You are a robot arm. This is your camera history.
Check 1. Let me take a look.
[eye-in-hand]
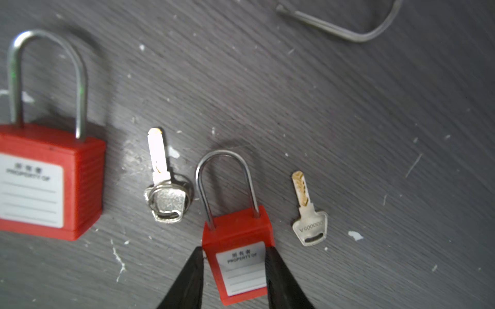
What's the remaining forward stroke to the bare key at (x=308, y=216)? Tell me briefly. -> Estimated 0.022 m.
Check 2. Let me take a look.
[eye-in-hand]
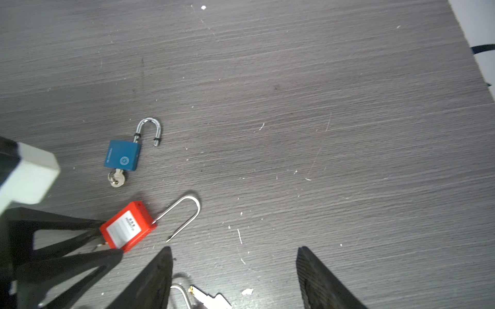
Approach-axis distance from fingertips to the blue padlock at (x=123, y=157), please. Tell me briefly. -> Something like 0.136 m.
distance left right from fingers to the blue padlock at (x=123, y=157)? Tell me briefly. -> It comes to 0.142 m left.
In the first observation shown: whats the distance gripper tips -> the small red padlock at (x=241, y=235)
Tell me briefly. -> Close to 0.013 m.
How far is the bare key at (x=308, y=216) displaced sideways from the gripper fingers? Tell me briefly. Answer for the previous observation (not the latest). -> 0.048 m right, more or less.
